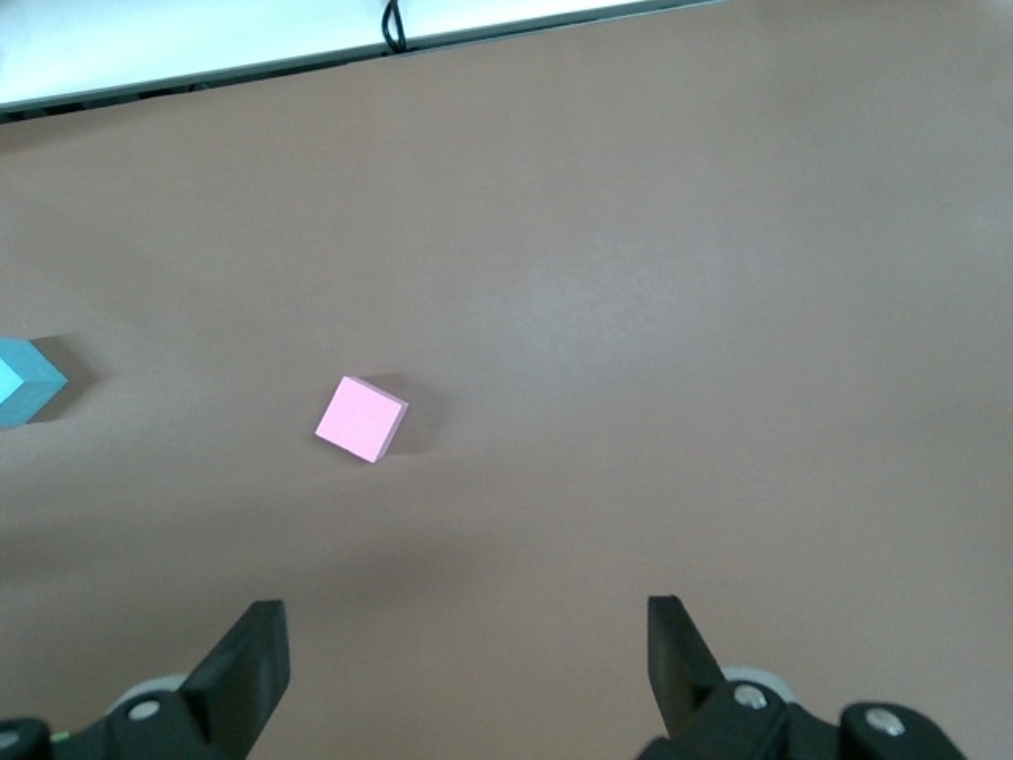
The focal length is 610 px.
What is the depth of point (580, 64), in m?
0.628
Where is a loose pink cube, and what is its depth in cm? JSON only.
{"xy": [361, 418], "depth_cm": 55.7}
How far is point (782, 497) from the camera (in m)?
0.631
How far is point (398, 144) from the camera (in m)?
0.623
